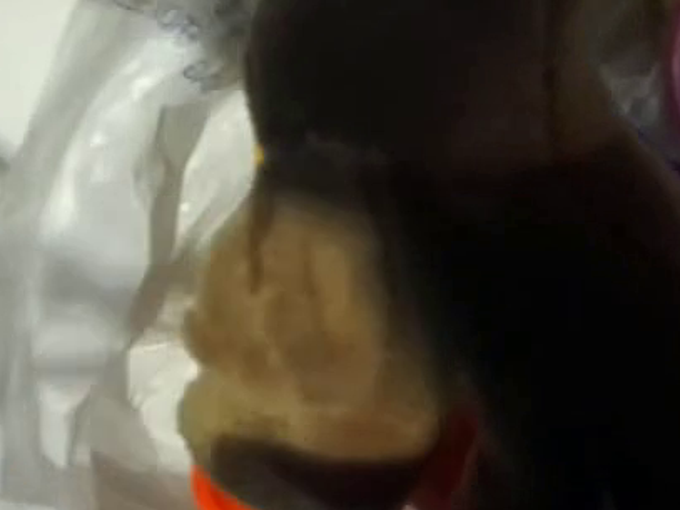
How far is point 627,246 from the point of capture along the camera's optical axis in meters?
0.141

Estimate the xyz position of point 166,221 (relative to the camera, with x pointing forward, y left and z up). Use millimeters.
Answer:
(284, 39, 7)

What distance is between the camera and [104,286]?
27.2cm

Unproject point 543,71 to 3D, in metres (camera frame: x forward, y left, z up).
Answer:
(0.137, -0.023, 0.020)

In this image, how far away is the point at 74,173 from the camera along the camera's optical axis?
26.2cm

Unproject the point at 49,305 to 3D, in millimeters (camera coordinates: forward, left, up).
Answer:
(269, 62, -11)

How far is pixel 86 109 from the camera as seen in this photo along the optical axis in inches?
10.12

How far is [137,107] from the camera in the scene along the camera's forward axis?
25.9 centimetres

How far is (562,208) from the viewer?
0.141 m

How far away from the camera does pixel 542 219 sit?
0.464 feet

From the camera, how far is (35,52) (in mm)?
300

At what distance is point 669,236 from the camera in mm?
142
